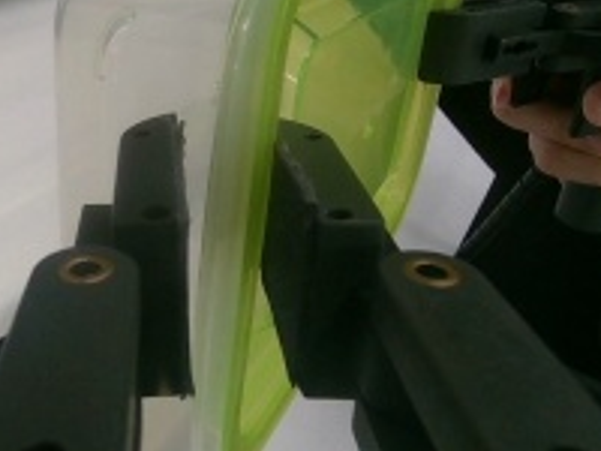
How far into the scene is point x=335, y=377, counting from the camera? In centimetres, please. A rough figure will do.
Looks like 9 centimetres.
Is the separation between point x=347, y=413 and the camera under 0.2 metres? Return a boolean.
False
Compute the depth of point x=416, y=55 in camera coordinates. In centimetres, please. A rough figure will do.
Around 21 centimetres.
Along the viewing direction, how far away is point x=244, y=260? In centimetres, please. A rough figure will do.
11 centimetres, roughly.
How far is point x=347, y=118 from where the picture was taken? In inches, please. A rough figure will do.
8 inches.
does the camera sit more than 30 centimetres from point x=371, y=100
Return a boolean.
False
